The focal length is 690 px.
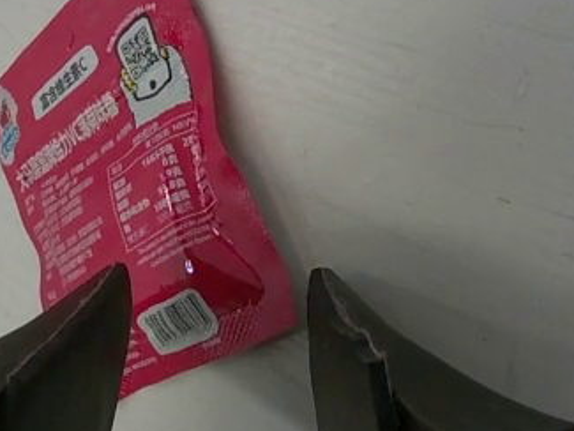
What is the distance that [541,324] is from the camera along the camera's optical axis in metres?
0.124

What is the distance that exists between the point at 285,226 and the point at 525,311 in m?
0.054

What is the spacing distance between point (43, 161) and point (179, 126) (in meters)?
0.058

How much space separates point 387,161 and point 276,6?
0.147 ft

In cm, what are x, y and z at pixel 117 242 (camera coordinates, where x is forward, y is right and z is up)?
(17.6, -4.4, -0.7)

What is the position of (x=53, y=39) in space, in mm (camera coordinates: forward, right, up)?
(196, -67, 51)

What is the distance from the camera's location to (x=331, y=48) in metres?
0.147

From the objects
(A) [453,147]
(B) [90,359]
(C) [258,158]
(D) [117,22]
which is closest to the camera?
(B) [90,359]

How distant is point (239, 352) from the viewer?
0.163 metres

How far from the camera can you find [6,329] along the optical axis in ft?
0.715

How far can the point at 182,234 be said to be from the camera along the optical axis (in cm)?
16.3

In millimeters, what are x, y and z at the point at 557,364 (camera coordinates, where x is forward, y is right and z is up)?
(123, 47, -26)

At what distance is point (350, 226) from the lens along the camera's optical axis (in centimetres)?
14.5

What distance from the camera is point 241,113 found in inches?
6.32

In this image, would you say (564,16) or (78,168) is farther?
(78,168)

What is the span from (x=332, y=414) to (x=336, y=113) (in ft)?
0.207

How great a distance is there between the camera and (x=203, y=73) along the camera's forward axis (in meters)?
0.162

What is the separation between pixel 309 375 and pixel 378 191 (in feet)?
0.142

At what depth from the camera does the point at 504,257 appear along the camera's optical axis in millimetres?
128

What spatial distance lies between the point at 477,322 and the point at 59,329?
7.5cm

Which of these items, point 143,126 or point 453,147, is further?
point 143,126

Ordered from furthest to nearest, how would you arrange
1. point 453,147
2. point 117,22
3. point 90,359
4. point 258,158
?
point 117,22, point 258,158, point 453,147, point 90,359
